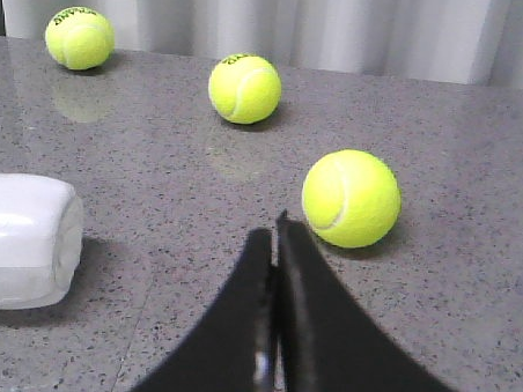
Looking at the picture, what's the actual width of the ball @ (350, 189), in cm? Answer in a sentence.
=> Edge to edge, the ball @ (350, 189) spans 6.5 centimetres.
